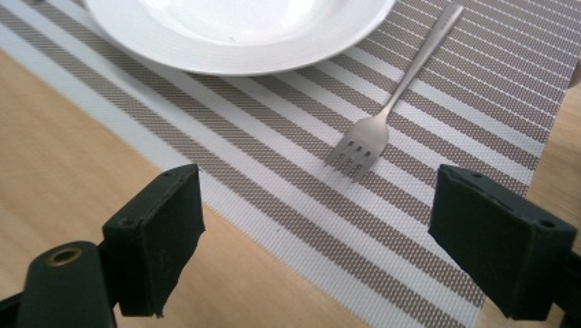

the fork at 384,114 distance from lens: 0.190 m.
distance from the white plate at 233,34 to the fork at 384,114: 0.117 m.
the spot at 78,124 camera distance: 0.184 m.
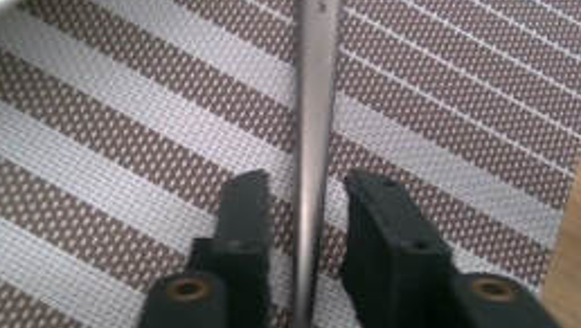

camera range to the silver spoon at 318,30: 0.131 m.
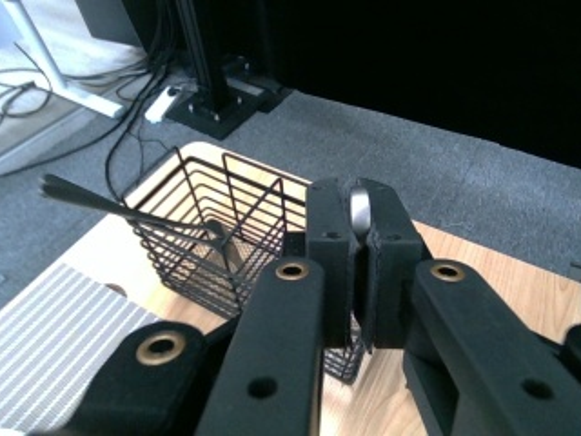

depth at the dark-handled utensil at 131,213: 0.299 m.
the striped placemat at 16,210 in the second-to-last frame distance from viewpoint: 0.103 m.
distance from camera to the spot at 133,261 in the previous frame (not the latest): 0.105 m.
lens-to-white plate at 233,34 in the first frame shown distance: 0.207 m.
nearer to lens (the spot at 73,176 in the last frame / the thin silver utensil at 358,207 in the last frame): The thin silver utensil at 358,207 in the last frame.
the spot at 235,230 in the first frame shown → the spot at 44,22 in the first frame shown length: 0.213 m.
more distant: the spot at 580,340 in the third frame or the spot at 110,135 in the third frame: The spot at 110,135 in the third frame.
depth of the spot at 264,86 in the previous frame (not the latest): 0.126 m.
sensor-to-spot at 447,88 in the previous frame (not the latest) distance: 0.138 m.
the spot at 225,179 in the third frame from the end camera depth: 0.171 m.
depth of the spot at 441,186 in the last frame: 1.373 m.
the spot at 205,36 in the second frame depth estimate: 0.127 m.
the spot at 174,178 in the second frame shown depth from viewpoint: 0.113 m.
